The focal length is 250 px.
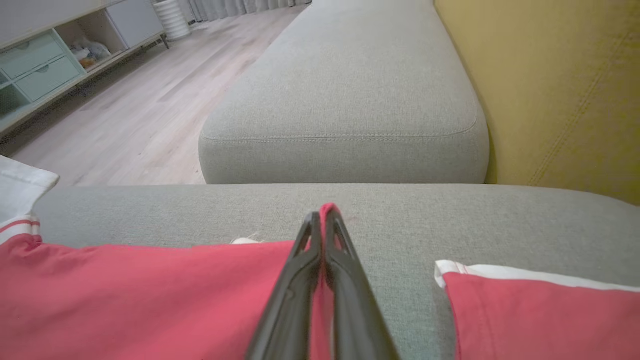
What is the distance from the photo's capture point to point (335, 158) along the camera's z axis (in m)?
0.42

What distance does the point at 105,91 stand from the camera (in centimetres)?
187.6

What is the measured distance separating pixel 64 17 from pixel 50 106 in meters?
0.70

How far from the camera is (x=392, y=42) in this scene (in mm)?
580

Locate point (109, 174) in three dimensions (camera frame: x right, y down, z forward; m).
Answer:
(-0.946, -0.116, 1.081)

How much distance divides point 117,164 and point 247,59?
1175 mm

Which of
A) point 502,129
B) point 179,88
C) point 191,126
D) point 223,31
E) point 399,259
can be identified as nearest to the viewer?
point 399,259

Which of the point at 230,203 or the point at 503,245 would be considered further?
the point at 230,203

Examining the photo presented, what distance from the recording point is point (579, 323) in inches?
4.78

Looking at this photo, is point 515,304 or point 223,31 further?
point 223,31

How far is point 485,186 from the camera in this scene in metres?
0.28

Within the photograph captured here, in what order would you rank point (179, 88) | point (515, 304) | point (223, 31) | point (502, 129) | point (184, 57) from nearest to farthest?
point (515, 304) → point (502, 129) → point (179, 88) → point (184, 57) → point (223, 31)

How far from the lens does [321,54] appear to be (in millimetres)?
587

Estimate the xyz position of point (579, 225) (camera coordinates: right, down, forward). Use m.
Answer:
(0.234, 0.023, 0.214)

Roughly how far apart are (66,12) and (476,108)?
296.7 cm

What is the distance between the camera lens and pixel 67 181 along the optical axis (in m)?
1.09

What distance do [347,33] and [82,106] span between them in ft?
6.92

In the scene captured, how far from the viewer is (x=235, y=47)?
2059 millimetres

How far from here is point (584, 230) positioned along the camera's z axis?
0.685ft

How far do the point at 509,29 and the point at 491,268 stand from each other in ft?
1.40

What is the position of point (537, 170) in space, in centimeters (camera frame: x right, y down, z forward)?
(30.2, -4.2, 33.6)

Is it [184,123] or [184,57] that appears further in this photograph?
[184,57]
